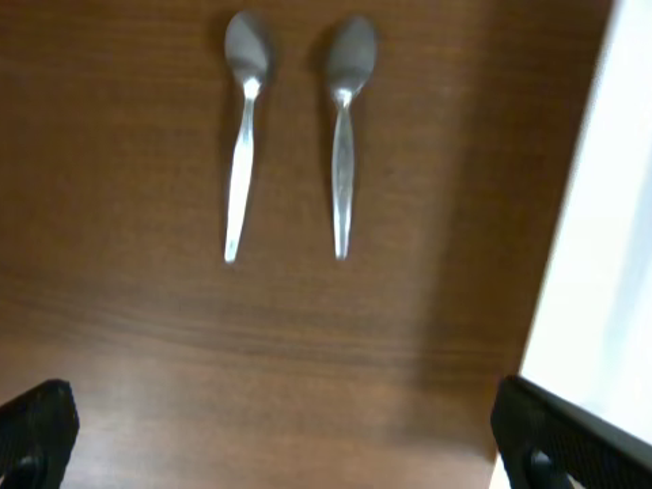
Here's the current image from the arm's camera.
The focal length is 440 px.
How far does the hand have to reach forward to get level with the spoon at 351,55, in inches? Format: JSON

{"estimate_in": 7.2}

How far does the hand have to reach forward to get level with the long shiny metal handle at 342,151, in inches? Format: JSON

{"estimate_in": 6.8}

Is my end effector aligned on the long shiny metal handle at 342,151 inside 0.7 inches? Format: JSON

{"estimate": false}

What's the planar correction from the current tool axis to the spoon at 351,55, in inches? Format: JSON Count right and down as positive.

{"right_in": 1.3, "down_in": -2.4}

